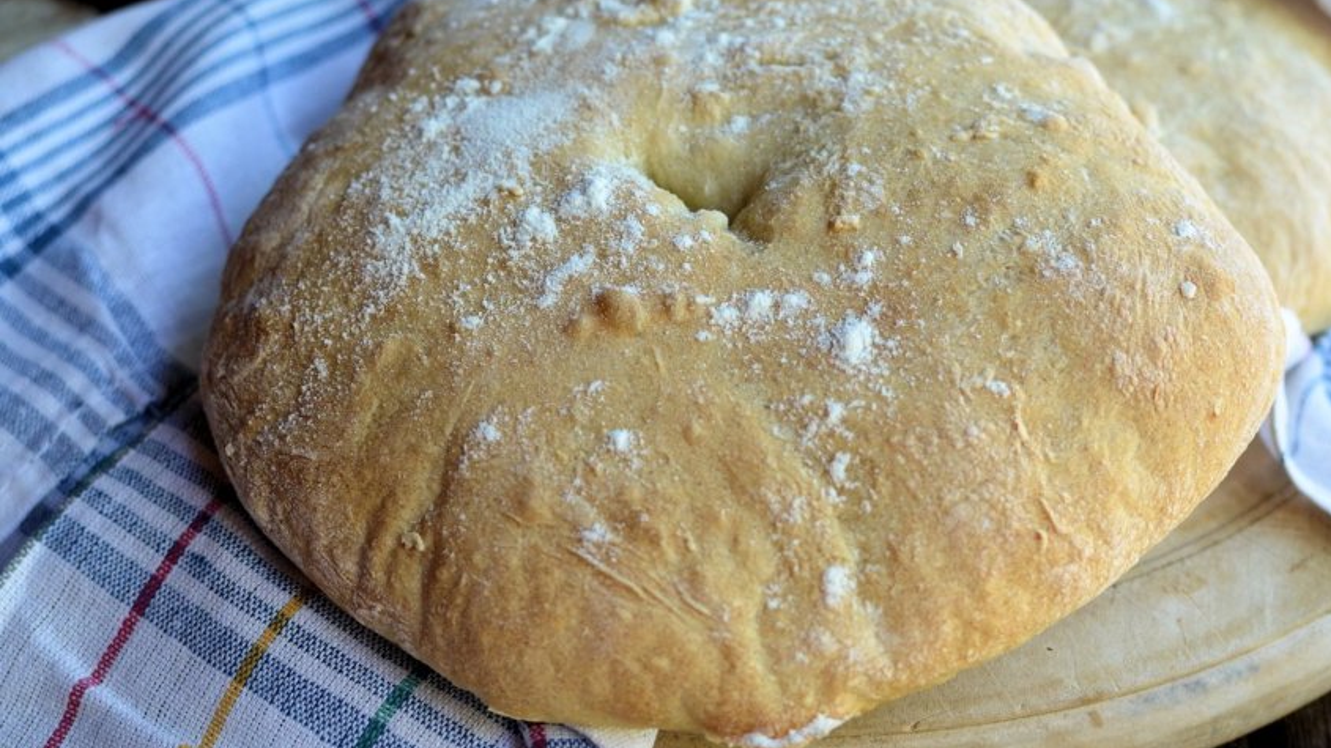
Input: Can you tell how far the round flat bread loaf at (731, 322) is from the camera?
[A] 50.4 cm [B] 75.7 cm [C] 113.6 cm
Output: A
